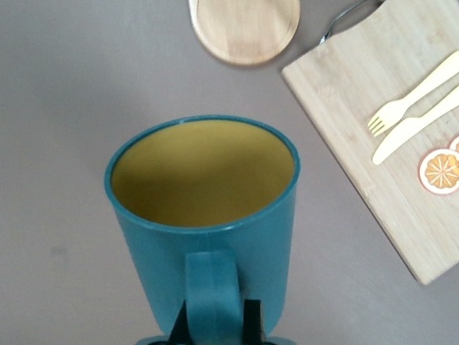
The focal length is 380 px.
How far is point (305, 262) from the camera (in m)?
0.490
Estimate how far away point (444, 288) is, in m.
0.497
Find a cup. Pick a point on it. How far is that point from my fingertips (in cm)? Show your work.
Where the fingertips would meet: at (221, 337), depth ≈ 16.4 cm
Cup: at (199, 188), depth ≈ 20.8 cm
Ahead = object depth - fingertip depth = 20.8 - 16.4 = 4.4 cm
Right of the fingertips ≈ -1.5 cm
Down from the fingertips ≈ -6.5 cm
Total distance = √(ahead² + right² + down²) = √(4.4² + (-1.5)² + (-6.5)²) = 8.0 cm
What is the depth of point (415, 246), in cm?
48.2
